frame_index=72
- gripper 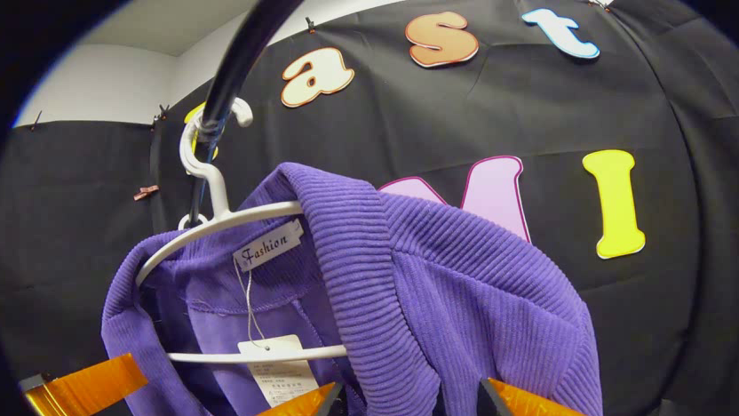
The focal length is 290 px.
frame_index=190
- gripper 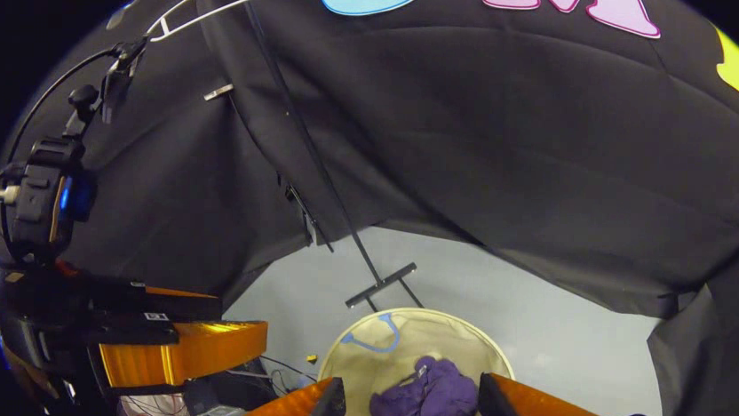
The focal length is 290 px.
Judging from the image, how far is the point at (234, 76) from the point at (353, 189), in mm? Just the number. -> 680
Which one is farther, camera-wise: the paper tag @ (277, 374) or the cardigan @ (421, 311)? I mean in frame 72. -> paper tag
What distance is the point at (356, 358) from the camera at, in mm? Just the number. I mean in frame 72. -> 94
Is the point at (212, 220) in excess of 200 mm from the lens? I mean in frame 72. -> no
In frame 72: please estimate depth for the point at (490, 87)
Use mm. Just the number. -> 597
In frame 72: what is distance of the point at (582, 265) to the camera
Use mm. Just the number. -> 474
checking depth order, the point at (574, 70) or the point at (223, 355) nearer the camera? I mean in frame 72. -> point at (223, 355)
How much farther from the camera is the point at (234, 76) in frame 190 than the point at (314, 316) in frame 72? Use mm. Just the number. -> 658
